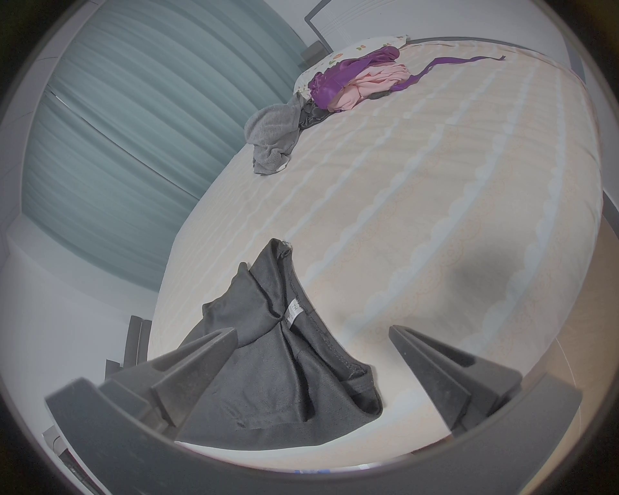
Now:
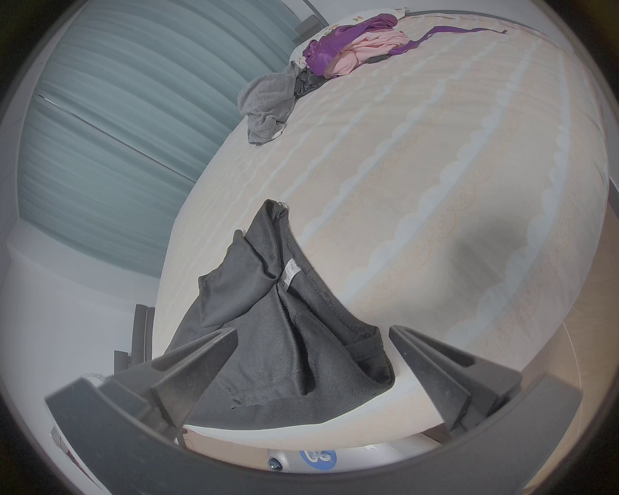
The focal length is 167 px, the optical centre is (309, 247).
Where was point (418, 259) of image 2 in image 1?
[407, 310]
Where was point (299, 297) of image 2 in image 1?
[301, 336]
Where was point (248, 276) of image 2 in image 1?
[252, 311]
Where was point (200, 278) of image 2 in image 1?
[204, 306]
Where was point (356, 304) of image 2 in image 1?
[351, 345]
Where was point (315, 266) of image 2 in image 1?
[316, 308]
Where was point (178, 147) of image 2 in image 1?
[183, 164]
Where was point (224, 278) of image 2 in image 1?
[228, 308]
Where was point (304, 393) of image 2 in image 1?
[304, 419]
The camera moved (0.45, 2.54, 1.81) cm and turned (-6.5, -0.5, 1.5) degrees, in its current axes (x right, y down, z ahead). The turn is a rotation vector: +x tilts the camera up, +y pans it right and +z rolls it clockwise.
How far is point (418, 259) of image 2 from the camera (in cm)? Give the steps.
Same point in image 1: (407, 310)
Lens distortion: too large to triangulate
Estimated depth: about 10.2 cm
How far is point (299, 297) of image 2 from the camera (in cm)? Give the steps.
Same point in image 1: (301, 336)
Lens distortion: too large to triangulate
Estimated depth: about 14.8 cm
